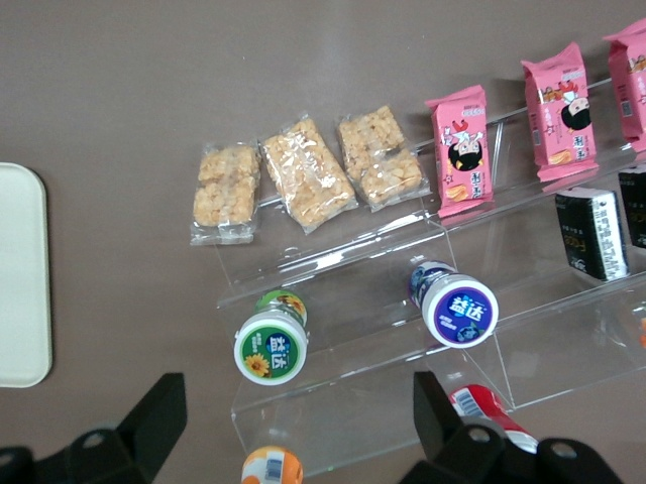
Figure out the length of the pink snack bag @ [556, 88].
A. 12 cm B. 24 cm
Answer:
A
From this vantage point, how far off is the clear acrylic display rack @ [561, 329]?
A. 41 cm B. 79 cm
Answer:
A
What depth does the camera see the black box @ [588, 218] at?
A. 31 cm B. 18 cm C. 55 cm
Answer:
A
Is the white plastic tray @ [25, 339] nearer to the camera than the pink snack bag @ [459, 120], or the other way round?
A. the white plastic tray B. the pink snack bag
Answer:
B
